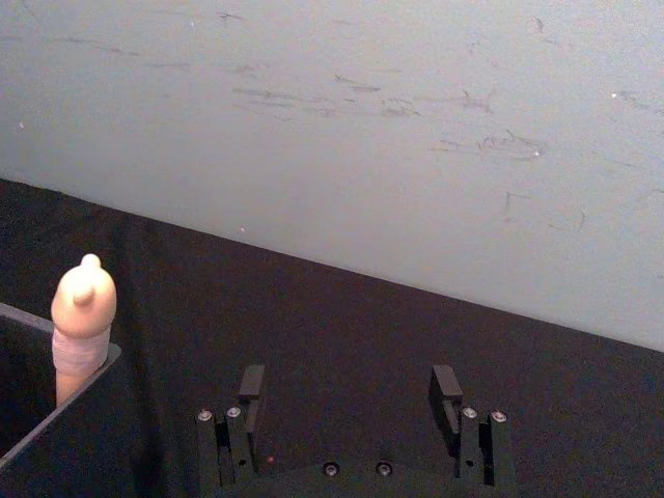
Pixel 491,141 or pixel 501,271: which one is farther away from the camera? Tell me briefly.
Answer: Pixel 501,271, I'd say.
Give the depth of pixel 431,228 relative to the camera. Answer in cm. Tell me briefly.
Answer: It's roughly 38.8 cm from the lens.
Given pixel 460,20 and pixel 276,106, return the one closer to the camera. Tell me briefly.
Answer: Pixel 460,20, I think.
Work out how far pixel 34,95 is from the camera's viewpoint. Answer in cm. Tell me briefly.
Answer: 44.8 cm.
